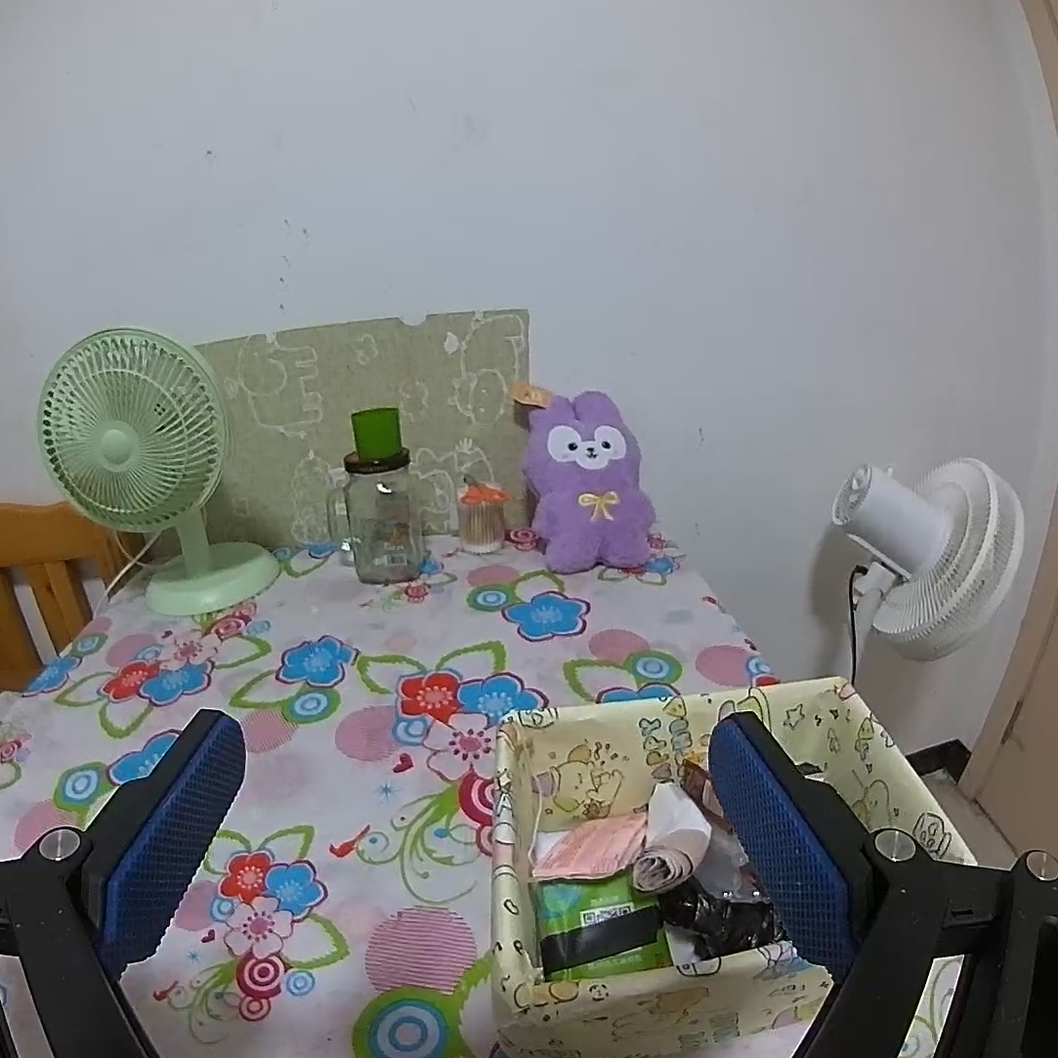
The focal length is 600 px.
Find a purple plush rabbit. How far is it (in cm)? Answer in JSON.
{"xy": [579, 456], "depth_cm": 65.7}
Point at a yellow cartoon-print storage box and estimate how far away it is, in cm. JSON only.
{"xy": [574, 765], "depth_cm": 29.5}
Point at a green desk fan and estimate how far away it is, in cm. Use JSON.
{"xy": [135, 434], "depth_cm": 49.7}
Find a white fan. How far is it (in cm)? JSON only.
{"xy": [944, 539], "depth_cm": 60.1}
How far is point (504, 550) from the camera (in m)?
0.726
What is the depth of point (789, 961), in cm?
14.4
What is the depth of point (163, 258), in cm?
63.4
